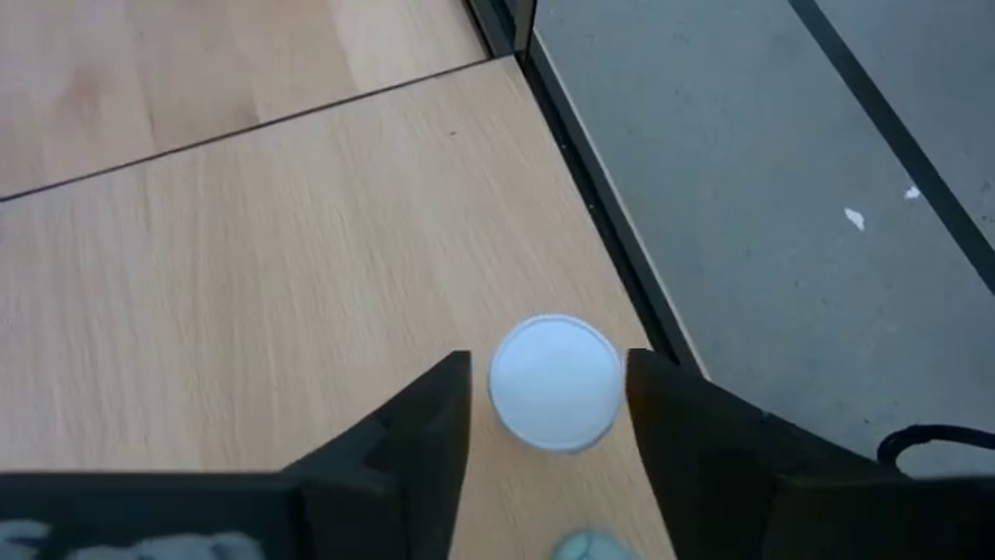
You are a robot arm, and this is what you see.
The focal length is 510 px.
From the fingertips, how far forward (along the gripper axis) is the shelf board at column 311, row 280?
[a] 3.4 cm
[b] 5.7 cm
[b] 5.7 cm
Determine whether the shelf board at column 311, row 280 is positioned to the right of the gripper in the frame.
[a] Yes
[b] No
[b] No
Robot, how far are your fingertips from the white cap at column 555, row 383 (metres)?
0.015 m
